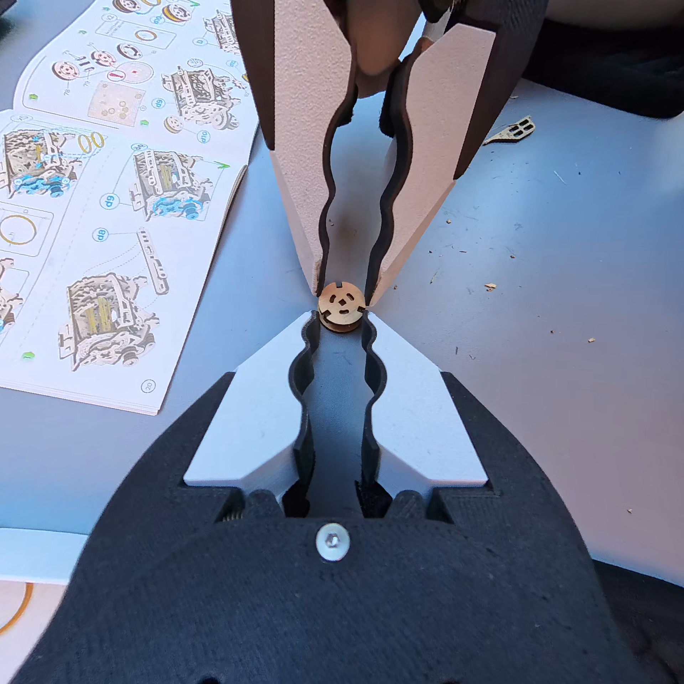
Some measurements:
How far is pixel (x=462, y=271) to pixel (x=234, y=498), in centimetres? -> 16.5
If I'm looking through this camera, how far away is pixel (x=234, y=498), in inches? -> 2.5
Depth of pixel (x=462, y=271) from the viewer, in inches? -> 6.8
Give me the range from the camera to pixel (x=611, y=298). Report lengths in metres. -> 0.178
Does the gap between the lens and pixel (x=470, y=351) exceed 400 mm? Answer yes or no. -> No
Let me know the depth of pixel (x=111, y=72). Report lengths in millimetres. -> 182
